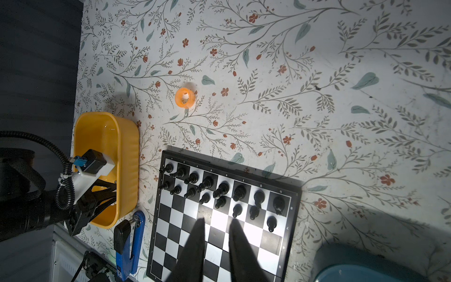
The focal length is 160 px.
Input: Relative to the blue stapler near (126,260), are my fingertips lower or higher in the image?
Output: higher
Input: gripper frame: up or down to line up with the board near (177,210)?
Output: down
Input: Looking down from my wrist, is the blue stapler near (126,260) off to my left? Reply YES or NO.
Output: YES
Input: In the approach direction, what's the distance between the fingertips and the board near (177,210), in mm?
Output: 175 mm
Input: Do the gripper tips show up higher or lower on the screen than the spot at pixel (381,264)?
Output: higher
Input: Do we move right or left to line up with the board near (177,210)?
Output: left
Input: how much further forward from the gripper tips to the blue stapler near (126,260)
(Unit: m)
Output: 0.153 m
